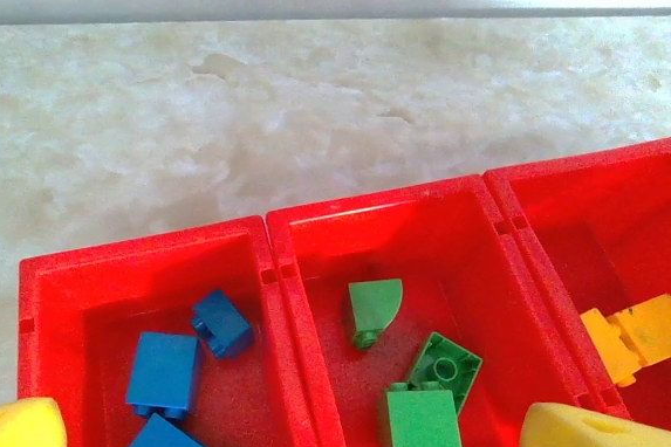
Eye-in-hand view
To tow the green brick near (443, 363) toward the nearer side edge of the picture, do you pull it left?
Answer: no
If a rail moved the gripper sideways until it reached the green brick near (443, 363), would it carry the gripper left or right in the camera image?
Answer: right
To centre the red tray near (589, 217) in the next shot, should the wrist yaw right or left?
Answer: right
